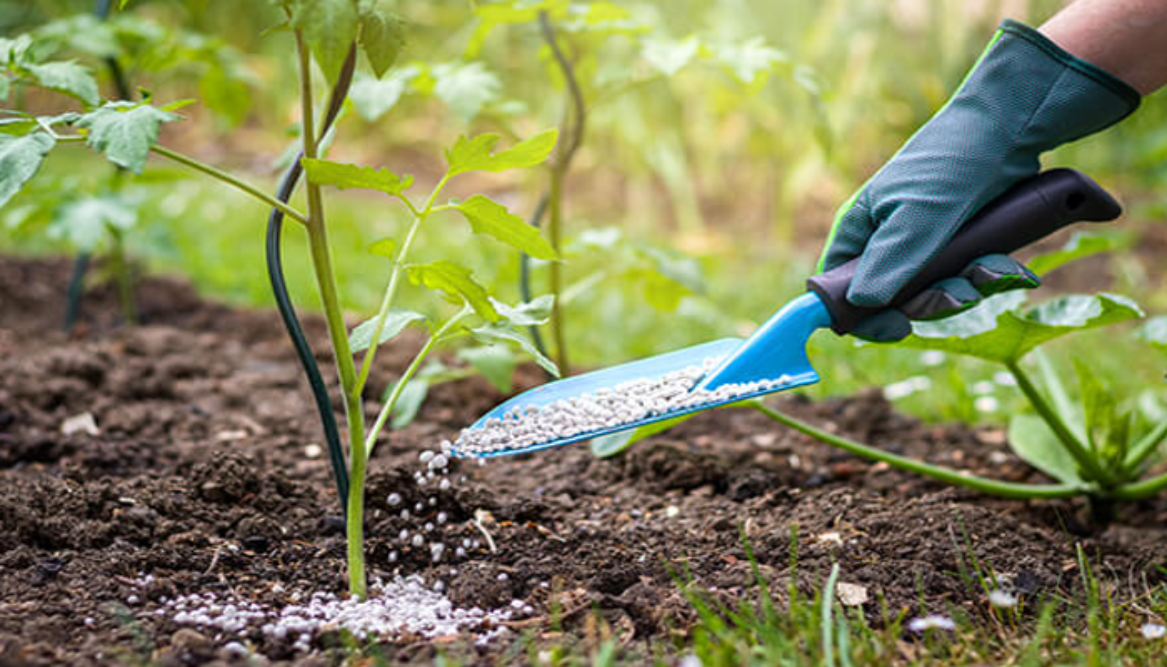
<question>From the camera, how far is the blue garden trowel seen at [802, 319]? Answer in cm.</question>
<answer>73.4 cm</answer>
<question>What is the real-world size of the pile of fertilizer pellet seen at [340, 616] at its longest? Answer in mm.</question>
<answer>160 mm</answer>
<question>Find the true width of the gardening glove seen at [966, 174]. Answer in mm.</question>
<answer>93 mm</answer>
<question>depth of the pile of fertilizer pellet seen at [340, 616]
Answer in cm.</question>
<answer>67.0 cm</answer>
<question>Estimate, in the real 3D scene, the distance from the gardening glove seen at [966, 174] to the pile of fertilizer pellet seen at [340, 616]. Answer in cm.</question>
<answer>36.9 cm</answer>
